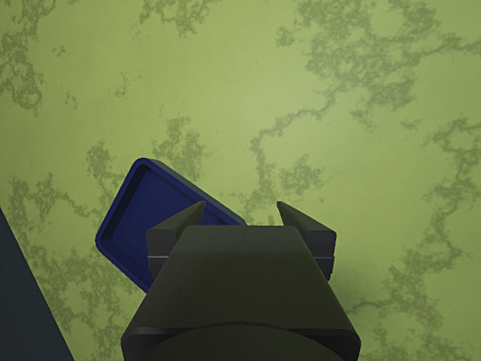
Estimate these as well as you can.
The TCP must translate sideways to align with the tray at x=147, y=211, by 11.6 centimetres left.
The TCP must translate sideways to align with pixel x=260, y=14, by 2.0 centimetres right.
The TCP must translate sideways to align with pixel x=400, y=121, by 14.5 centimetres right.
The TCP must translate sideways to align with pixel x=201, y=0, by 4.6 centimetres left.
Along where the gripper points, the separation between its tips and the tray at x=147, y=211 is 5.9 centimetres.
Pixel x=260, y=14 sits 19.6 centimetres from the camera.
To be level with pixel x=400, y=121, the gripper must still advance 2.6 centimetres.
